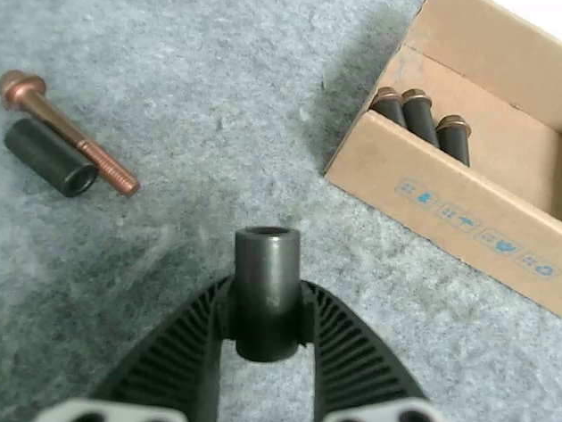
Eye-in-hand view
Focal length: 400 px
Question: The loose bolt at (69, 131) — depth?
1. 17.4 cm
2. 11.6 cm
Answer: 1. 17.4 cm

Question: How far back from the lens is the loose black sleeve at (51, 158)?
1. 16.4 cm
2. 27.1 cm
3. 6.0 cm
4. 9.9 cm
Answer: 1. 16.4 cm

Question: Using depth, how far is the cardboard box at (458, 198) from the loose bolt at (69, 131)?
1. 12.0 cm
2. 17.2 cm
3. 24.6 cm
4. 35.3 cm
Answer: 2. 17.2 cm

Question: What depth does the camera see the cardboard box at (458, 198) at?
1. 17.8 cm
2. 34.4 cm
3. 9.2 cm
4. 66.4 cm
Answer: 1. 17.8 cm

